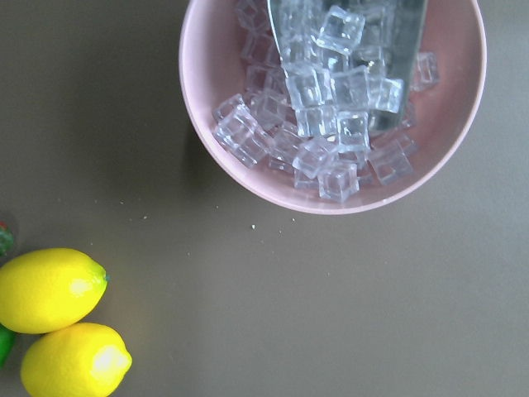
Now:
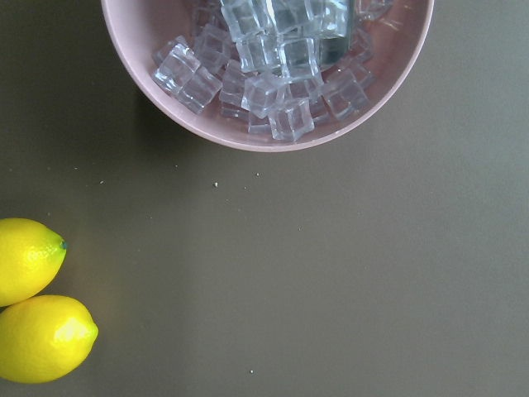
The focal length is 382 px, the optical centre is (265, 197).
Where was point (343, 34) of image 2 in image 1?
[396, 110]
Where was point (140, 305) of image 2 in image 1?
[170, 336]
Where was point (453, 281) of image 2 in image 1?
[470, 333]
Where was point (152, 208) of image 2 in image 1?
[190, 244]
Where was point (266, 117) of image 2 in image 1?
[315, 178]
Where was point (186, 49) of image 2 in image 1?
[245, 109]
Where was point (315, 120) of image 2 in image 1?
[358, 180]
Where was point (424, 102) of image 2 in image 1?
[455, 164]
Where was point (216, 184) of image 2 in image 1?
[253, 226]
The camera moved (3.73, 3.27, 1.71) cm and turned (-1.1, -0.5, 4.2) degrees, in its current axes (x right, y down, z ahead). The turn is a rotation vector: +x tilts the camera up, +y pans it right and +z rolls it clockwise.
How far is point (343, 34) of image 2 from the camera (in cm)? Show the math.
Same point in image 1: (396, 110)
Lens distortion: small
With the camera's turn undone = (396, 110) rotated by (1.1, 0.5, -4.2) degrees = (393, 92)
Parallax in y = 92 - 34 = 58 px
Pixels from centre = 92 - 197 = -105 px
Depth = (focal length * move down - pixels from centre * move ahead) / parallax = (382 * 3.27 - (-105) * 1.71) / 58 = (1249.14 - (-179.55)) / 58 = 1428.69 / 58 = 24.6 cm
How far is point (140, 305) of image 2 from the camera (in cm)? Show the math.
Same point in image 1: (170, 336)
Lens distortion: small
With the camera's turn undone = (170, 336) rotated by (1.1, 0.5, -4.2) degrees = (184, 334)
Parallax in x = 184 - 140 = 44 px
Pixels from centre = 184 - 265 = -81 px
Depth = (focal length * move right - pixels from centre * move ahead) / parallax = (382 * 3.73 - (-81) * 1.71) / 44 = (1424.86 - (-138.51)) / 44 = 1563.37 / 44 = 35.5 cm
